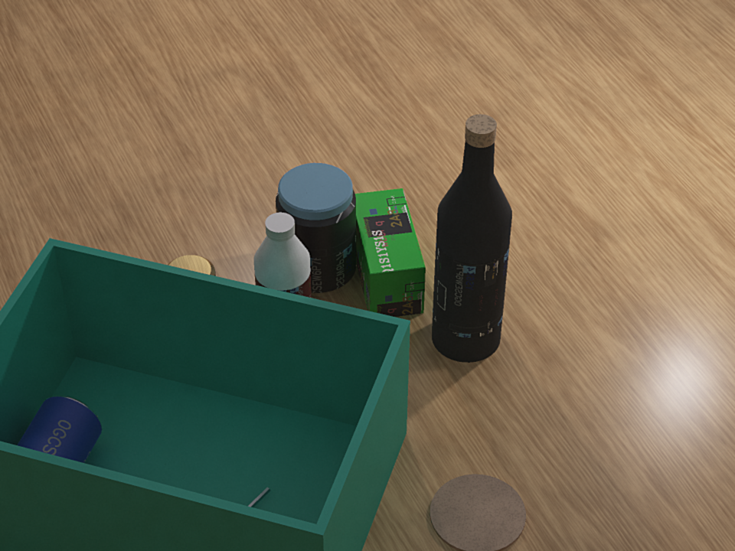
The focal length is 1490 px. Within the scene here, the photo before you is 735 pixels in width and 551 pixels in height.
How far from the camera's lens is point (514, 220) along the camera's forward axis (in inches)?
70.03

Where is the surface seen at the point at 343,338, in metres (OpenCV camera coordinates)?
(-0.024, 0.062, 1.462)

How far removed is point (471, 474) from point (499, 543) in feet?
0.284

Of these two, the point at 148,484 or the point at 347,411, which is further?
the point at 347,411

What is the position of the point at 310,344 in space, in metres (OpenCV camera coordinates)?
(-0.057, 0.069, 1.484)

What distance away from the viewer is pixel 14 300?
4.744 feet

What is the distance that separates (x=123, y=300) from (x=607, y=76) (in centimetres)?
78.1

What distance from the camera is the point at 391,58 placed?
6.576ft

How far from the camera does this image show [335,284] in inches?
66.20

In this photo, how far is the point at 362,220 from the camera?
1670 millimetres

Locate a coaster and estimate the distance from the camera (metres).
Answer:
(478, 513), 1.471 metres

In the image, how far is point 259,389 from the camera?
155.9 cm

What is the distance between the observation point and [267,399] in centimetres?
156.6

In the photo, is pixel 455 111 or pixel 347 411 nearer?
pixel 347 411

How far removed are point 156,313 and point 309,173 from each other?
0.245m

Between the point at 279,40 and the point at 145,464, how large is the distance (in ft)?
2.411

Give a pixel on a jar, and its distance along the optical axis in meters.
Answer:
(322,220), 1.612 meters

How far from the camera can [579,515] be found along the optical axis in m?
1.475

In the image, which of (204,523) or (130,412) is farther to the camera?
(130,412)
